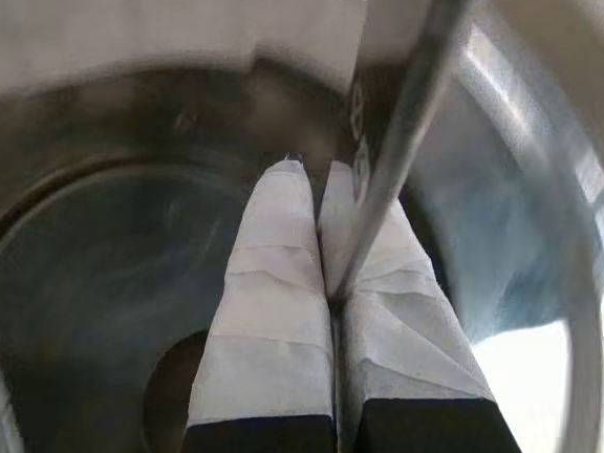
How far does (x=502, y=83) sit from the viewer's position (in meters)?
0.215

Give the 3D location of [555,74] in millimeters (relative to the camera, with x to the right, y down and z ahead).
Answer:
(80, -48, 221)

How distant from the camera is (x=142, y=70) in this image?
192mm

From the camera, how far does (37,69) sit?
0.184m

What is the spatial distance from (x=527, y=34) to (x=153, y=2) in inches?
4.67

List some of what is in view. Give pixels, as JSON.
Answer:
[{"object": "well", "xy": [89, 274]}]

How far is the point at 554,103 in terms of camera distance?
0.716ft

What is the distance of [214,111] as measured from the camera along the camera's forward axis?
19.7 cm

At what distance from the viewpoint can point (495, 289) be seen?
208 mm

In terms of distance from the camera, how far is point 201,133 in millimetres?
197

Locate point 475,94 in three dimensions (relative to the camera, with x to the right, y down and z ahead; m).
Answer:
(0.053, -0.041, 0.215)

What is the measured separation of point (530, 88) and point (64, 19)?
14.2 cm

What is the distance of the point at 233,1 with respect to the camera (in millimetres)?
201

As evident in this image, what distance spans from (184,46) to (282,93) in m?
0.032
